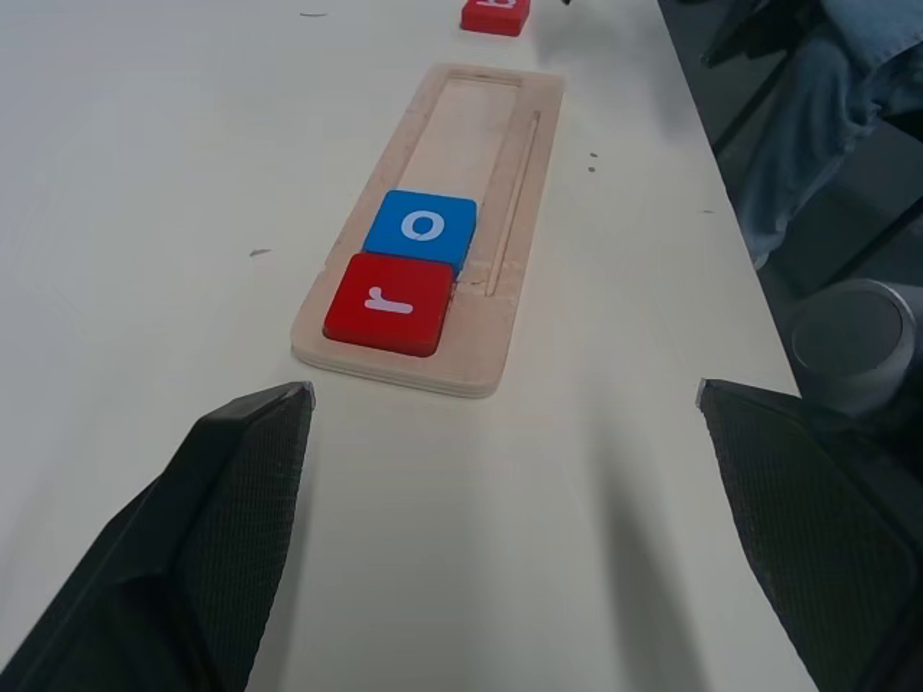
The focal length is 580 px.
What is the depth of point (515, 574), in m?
0.131
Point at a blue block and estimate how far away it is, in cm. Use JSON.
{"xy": [421, 227], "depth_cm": 18.2}
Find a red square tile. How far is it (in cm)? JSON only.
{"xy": [390, 306], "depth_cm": 16.0}
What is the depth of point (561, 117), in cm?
24.9
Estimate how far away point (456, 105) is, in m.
0.246
